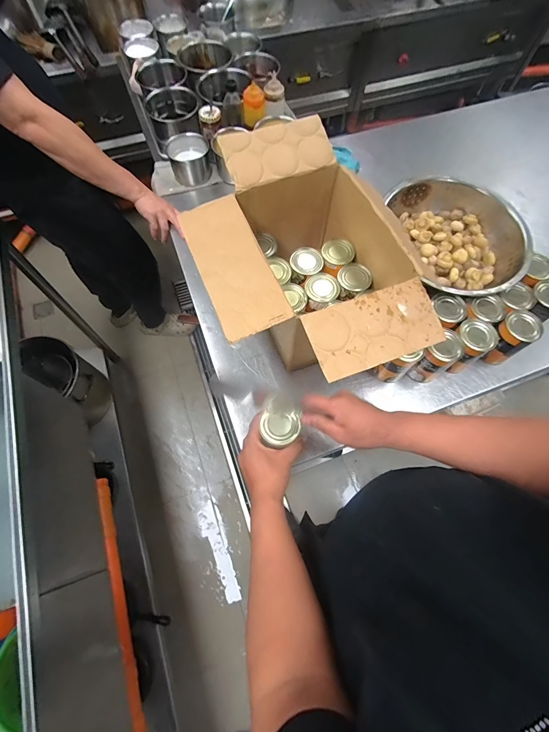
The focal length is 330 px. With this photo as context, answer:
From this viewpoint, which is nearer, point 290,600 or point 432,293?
point 290,600

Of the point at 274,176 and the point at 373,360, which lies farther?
the point at 274,176

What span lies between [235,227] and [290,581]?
1.780ft

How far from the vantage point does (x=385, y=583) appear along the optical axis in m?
0.312

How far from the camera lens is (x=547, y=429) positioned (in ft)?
1.301

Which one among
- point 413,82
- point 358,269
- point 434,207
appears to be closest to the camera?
point 358,269

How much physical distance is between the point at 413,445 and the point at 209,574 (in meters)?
1.145

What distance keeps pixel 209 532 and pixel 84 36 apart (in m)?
2.289

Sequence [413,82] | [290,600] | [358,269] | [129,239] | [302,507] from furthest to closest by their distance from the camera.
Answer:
[413,82]
[302,507]
[129,239]
[358,269]
[290,600]

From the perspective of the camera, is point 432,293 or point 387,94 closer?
point 432,293

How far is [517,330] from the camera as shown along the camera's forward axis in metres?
0.652

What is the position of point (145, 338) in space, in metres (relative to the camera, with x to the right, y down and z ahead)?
(-0.643, -0.135, 1.623)

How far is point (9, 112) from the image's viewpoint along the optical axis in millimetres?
669

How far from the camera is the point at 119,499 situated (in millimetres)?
1212

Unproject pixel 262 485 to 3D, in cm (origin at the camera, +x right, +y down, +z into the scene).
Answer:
(-2.0, 19.1, 52.1)

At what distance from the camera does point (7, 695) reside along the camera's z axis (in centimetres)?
64.5

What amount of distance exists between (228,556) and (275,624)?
1.054 meters

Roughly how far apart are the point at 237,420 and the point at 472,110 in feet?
4.380

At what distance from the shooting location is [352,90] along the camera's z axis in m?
1.741

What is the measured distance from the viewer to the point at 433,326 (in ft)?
1.733

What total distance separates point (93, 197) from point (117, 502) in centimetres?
106.1

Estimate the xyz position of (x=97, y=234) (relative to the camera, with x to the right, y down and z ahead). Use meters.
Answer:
(-0.606, -0.453, 1.121)

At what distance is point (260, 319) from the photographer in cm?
51.2
